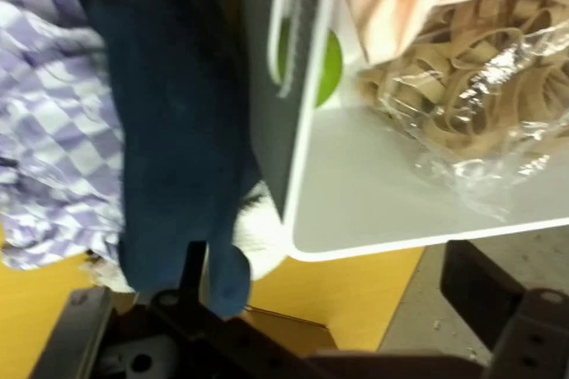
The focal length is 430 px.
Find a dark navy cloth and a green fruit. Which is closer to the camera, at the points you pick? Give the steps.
Dark navy cloth: pixel (177, 77), depth ~ 21.7 cm
Green fruit: pixel (334, 54), depth ~ 27.7 cm
Comparison: 21.7 < 27.7
Answer: dark navy cloth
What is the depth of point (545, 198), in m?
0.299
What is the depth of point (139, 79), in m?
0.206
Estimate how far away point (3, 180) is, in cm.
28.6
